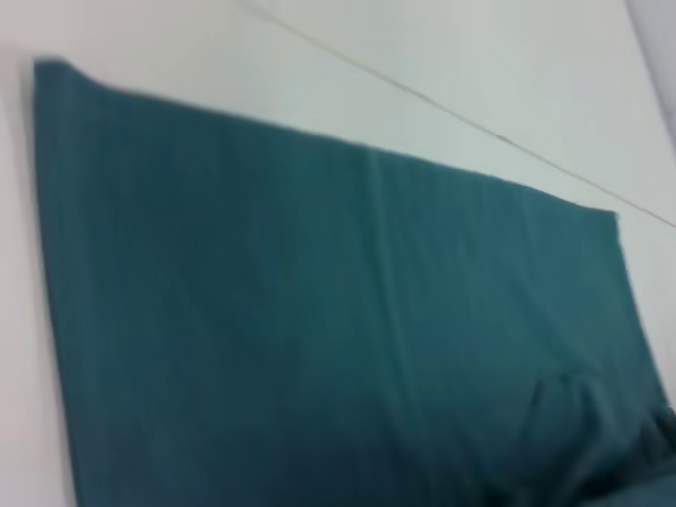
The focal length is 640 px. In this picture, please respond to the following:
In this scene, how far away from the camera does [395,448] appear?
0.321 meters

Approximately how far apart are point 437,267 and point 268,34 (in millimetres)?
171

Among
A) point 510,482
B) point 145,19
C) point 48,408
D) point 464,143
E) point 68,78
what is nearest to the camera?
point 48,408

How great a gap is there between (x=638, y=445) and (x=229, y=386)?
37.3cm

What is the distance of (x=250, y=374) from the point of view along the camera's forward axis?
276mm

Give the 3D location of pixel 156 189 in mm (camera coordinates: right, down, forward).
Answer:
(-74, -29, 275)

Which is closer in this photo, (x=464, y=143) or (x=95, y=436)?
(x=95, y=436)

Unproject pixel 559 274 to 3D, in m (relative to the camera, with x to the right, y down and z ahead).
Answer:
(0.180, 0.013, 0.513)

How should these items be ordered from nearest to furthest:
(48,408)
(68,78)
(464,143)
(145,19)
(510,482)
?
(48,408) → (68,78) → (145,19) → (510,482) → (464,143)

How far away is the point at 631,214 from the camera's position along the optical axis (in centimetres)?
67.5

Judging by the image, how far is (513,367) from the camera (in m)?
0.421

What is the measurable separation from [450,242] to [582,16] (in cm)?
51.4

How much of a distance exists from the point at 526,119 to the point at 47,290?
0.456 meters

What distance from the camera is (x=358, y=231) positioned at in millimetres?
360

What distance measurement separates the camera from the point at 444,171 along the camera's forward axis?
1.464 feet

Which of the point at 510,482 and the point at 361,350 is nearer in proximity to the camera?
the point at 361,350

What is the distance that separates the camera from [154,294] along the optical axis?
256mm

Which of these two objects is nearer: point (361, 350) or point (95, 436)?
point (95, 436)

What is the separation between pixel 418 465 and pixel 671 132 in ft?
2.502

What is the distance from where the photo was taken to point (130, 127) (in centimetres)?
27.7

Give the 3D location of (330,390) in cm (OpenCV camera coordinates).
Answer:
(-0.1, 6.3, 30.4)

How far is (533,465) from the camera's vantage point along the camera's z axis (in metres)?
0.401
